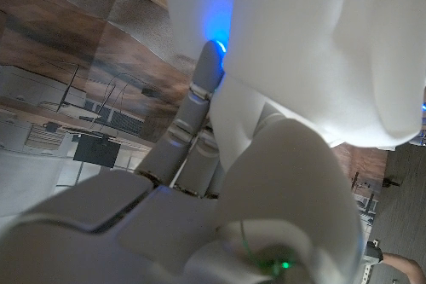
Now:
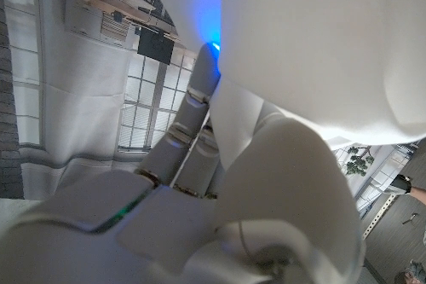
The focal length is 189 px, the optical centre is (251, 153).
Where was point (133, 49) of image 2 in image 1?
[67, 156]
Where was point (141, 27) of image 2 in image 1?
[81, 134]
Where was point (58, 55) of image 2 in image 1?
out of view
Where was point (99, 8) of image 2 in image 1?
[28, 120]
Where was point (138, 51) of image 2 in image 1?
[74, 158]
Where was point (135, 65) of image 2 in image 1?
[69, 172]
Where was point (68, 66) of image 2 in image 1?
out of view
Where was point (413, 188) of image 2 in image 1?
[384, 254]
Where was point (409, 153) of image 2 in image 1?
[370, 220]
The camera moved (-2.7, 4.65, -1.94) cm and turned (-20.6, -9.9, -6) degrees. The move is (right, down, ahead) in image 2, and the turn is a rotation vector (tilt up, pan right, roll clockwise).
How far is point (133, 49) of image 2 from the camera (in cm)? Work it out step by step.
Same point in image 1: (67, 156)
Lens distortion: small, but non-square pixels can throw off triangulation
Estimated depth ≈ 44.8 cm
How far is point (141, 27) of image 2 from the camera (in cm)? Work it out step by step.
Same point in image 1: (81, 134)
Lens distortion: small, but non-square pixels can throw off triangulation
Estimated depth ≈ 43.6 cm
